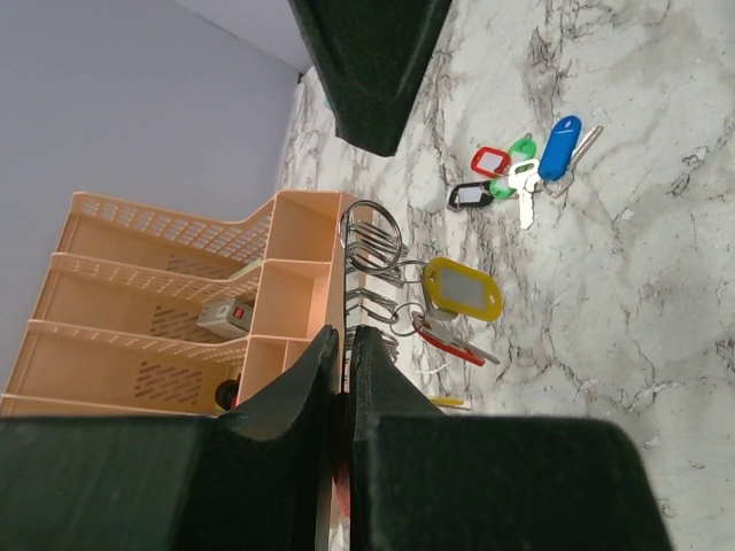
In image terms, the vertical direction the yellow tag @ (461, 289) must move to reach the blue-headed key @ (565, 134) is up.
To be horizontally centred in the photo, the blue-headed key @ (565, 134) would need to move left.
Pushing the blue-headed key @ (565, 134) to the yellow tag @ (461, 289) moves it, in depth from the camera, closer
